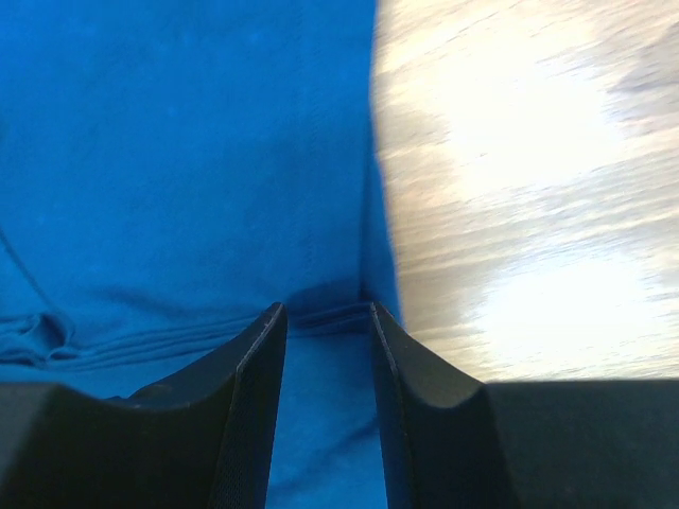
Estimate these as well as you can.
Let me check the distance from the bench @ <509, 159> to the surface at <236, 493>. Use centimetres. Around 13.3 centimetres
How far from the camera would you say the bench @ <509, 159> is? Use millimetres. Around 148 millimetres
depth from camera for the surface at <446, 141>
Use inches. Around 5.9 inches
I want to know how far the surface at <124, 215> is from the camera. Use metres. Around 0.168 metres
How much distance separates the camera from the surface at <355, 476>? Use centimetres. Around 17.3 centimetres
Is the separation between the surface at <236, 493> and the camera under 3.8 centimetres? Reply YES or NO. NO
